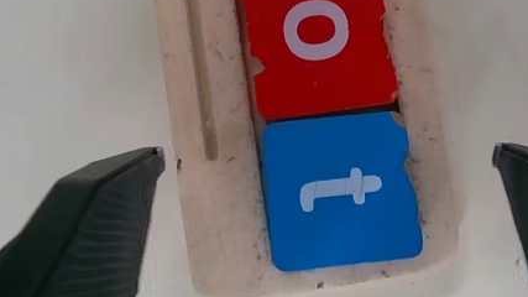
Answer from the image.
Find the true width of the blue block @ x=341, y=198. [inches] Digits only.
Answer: 1.2
